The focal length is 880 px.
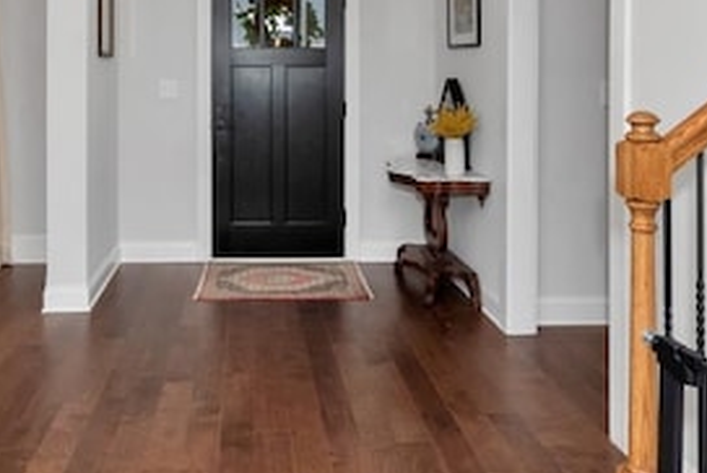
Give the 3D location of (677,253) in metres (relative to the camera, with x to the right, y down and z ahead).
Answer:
(0.90, 0.03, 2.62)

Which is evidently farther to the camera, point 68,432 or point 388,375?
point 388,375

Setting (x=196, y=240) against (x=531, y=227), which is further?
(x=196, y=240)

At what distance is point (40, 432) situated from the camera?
3.00 metres

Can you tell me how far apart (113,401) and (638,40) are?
2217 mm

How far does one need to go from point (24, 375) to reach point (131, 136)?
7.64 ft

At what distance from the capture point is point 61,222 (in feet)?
14.8

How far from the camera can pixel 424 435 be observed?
121 inches

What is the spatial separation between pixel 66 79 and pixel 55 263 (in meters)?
0.96

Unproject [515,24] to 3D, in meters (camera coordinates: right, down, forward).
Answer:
(0.75, -0.99, 4.09)

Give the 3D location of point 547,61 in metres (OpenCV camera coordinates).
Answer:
(0.95, -0.88, 4.41)

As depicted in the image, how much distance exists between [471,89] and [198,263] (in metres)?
2.04

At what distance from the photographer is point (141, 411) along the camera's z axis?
321 cm

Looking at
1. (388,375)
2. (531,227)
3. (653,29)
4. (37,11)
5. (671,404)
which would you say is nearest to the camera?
(671,404)

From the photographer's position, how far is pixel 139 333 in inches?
163

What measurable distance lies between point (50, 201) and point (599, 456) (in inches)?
116

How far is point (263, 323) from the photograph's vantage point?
436 centimetres

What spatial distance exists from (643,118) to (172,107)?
4168mm

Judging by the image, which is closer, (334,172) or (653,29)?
(653,29)

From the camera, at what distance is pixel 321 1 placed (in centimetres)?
555

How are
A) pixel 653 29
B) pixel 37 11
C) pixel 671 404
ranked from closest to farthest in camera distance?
pixel 671 404 → pixel 653 29 → pixel 37 11

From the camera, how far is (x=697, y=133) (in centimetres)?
180

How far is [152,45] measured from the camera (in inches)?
214
